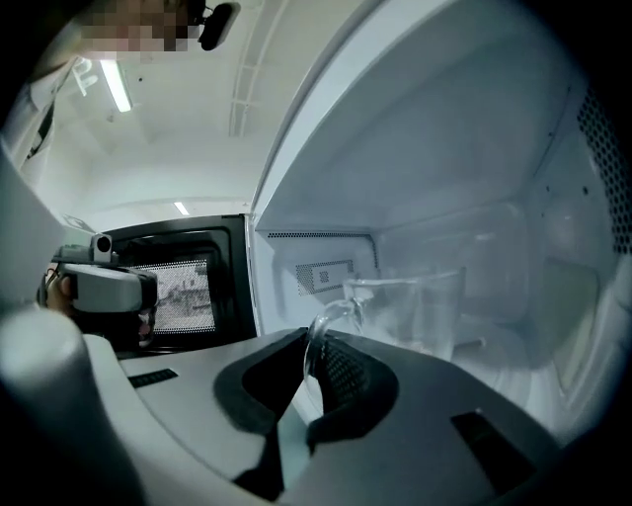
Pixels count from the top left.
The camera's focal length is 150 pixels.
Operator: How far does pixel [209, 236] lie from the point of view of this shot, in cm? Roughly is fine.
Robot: 18cm
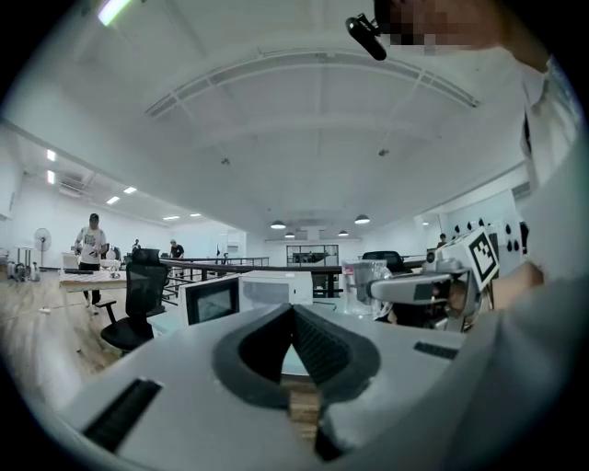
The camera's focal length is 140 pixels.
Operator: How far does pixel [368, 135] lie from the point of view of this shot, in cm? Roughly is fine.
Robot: 239cm
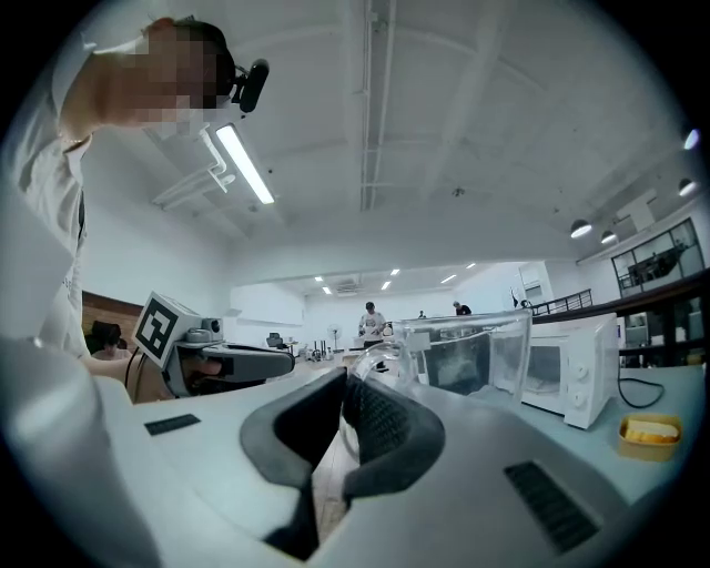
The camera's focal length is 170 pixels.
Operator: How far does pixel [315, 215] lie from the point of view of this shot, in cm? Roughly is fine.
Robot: 323cm
